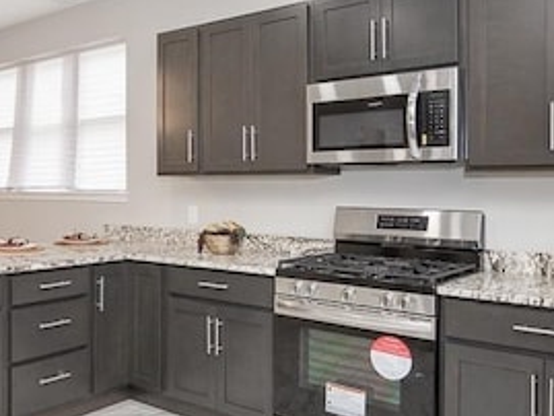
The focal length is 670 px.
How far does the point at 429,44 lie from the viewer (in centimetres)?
308

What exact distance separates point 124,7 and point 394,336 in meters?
3.19

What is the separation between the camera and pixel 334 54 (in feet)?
11.1

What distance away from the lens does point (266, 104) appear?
364 centimetres

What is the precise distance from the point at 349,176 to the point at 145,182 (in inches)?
64.8

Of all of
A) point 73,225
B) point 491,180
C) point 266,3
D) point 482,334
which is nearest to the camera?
point 482,334

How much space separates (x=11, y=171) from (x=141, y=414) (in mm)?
2950

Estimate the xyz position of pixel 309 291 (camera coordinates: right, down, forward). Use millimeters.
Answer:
(135, 372, 3070)

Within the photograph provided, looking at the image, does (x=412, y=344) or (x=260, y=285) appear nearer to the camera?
(x=412, y=344)

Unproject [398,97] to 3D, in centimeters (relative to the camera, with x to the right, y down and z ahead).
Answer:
(54, -51, 316)

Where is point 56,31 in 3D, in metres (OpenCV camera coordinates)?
(-1.81, -1.45, 5.27)

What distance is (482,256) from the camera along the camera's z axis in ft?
10.7

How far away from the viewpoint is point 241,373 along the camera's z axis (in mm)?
3418

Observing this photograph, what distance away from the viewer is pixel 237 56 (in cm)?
374

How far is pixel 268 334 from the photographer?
331 centimetres

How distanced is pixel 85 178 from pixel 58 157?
395 mm

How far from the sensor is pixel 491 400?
2.67 metres

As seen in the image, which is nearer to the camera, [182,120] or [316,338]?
[316,338]

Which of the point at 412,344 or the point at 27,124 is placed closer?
the point at 412,344

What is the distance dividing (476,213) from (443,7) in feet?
3.14

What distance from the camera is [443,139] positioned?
9.94 ft

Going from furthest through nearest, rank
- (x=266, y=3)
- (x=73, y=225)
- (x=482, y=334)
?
(x=73, y=225), (x=266, y=3), (x=482, y=334)

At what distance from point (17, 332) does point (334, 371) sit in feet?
5.17
